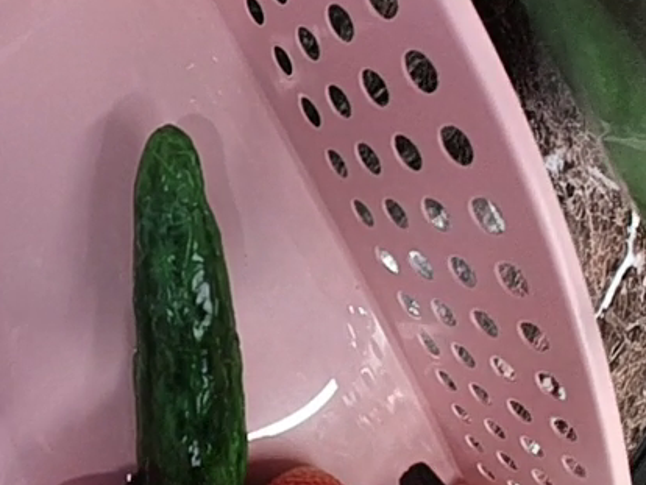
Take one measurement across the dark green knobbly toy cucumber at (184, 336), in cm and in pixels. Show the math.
Physical span ≈ 2.4 cm
Opposite edges: (135, 339), (237, 334)
Span in pixels = √((237 − 135)² + (339 − 334)²) = 102 px
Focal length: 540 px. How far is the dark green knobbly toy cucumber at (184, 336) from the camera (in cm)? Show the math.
Depth = focal length × physical span ÷ span in pixels = 540 × 2.4 ÷ 102 = 12.7 cm
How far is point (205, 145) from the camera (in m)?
0.15
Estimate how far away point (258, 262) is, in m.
0.15
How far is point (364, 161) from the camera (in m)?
0.12
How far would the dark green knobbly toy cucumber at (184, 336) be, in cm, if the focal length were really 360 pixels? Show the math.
Depth = focal length × physical span ÷ span in pixels = 360 × 2.4 ÷ 102 = 8.5 cm
